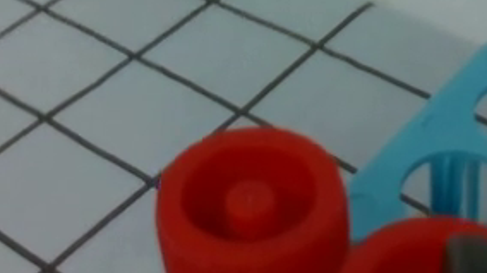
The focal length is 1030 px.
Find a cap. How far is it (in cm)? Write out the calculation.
Pixel: (254, 200)
Edges: (158, 232), (347, 232)
Size in the image = 347 − 158 = 189 px
Physical size ≈ 2.8 cm
Depth = focal length × physical size ÷ size in the image = 1030 × 2.8 ÷ 189 = 15.3 cm
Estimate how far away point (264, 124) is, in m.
0.311
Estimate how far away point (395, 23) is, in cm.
34.5
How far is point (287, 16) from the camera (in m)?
0.351
